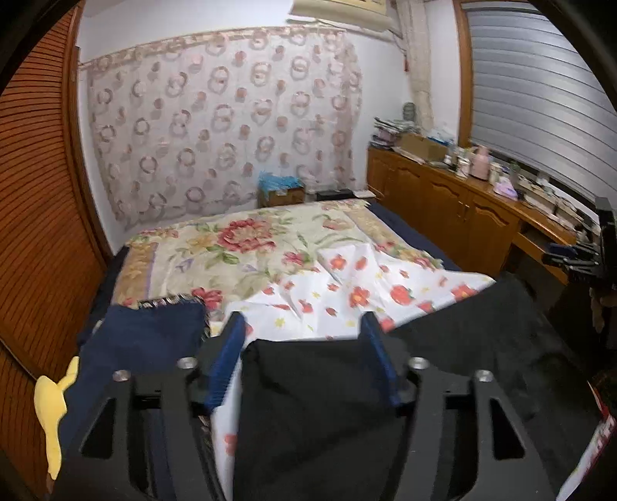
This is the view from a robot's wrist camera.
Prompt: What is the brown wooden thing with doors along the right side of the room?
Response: It is a wooden cabinet with a countertop.

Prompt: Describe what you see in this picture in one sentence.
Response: My gripper is in front of a bed covered with floral and dark cloths, in a room with a patterned curtain, a wooden cabinet and window blinds.

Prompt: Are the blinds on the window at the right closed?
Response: Yes, the blinds on that window are closed.

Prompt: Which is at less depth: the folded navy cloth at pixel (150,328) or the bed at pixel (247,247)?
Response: folded navy cloth

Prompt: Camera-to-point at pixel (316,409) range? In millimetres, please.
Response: 209

